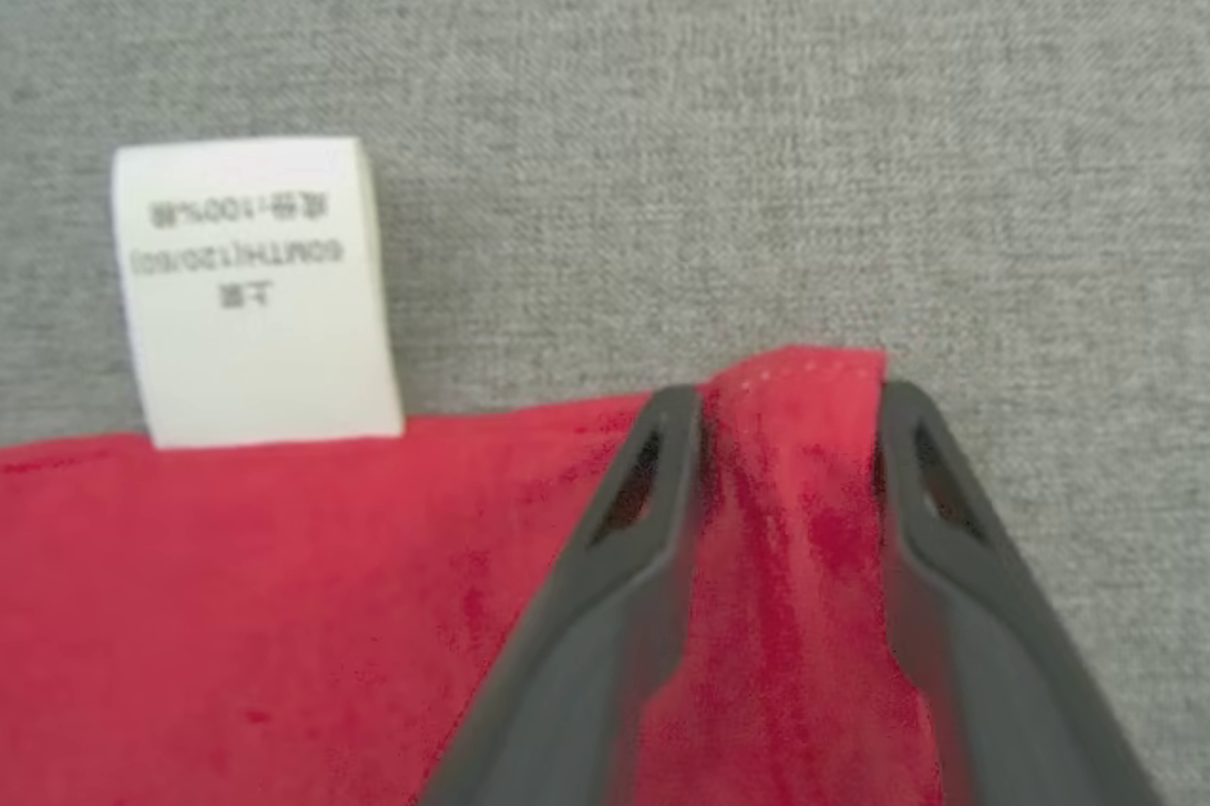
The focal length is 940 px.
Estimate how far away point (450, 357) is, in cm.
11.0
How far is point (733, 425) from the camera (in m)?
0.10
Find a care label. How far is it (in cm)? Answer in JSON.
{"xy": [247, 211], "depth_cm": 9.2}
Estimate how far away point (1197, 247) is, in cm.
11.5
